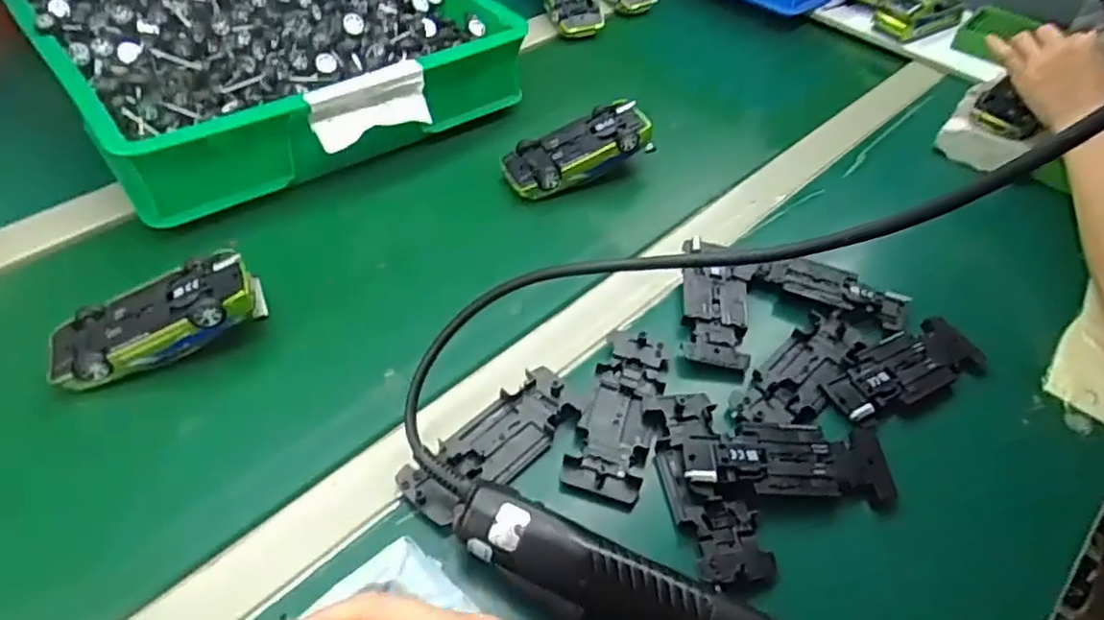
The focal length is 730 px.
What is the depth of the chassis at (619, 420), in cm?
47.5
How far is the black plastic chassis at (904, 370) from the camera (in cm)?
50.7
